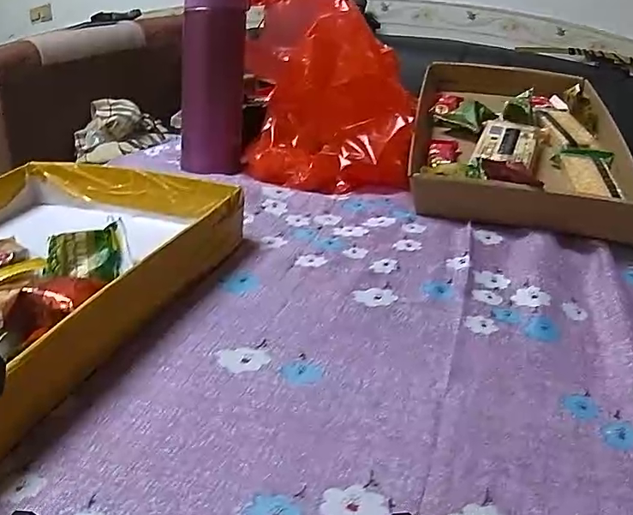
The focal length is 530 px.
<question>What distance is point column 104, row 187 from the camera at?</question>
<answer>415 mm</answer>
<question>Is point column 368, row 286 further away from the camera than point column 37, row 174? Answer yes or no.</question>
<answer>No</answer>
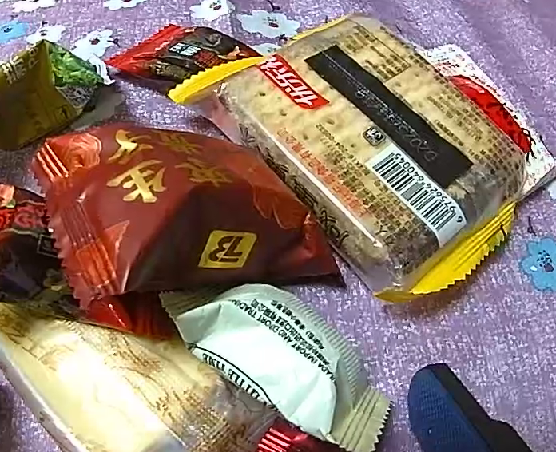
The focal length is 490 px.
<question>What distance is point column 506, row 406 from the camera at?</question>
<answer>114 mm</answer>
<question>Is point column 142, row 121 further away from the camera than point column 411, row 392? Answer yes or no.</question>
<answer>Yes</answer>
